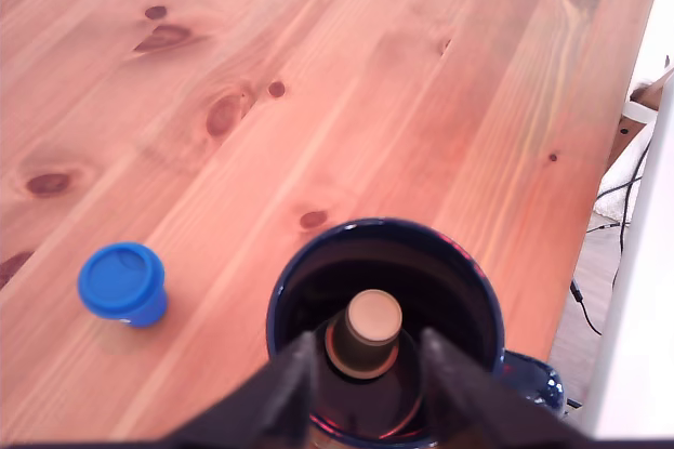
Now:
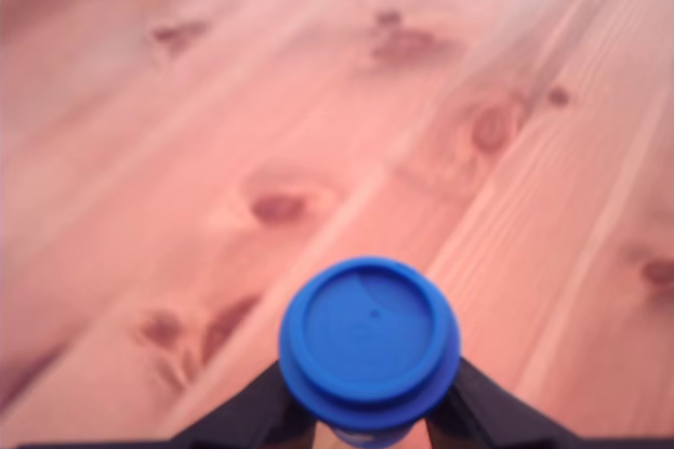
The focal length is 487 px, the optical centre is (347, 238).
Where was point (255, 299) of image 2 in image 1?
[28, 253]
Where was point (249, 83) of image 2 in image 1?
[30, 75]
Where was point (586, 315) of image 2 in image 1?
[258, 250]
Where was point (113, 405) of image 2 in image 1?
out of view
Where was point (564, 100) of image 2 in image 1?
[280, 91]
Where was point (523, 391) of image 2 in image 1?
[205, 302]
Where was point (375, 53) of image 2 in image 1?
[141, 47]
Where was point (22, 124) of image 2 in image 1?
out of view
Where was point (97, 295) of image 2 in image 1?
out of view
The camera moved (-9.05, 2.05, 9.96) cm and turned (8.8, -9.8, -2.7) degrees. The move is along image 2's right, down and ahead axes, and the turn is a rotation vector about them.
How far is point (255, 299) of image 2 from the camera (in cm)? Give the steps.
Same point in image 1: (28, 253)
Lens distortion: small
With the camera's turn undone = (28, 253) rotated by (-8.8, 9.8, 2.7) degrees = (131, 312)
Parallax in x = 131 - 255 = -124 px
Pixels from centre = 131 - 347 = -216 px
Depth = (focal length * move right - pixels from centre * move ahead) / parallax = (487 * (-9.05) - (-216) * 9.96) / (-124) = (-4407.35 - (-2151.36)) / (-124) = -2255.99 / (-124) = 18.2 cm
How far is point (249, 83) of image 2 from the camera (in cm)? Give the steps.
Same point in image 1: (30, 75)
Lens distortion: small
With the camera's turn undone = (30, 75) rotated by (-8.8, 9.8, 2.7) degrees = (152, 154)
Parallax in x = 152 - 249 = -97 px
Pixels from centre = 152 - 347 = -195 px
Depth = (focal length * move right - pixels from centre * move ahead) / parallax = (487 * (-9.05) - (-195) * 9.96) / (-97) = (-4407.35 - (-1942.2)) / (-97) = -2465.15 / (-97) = 25.4 cm
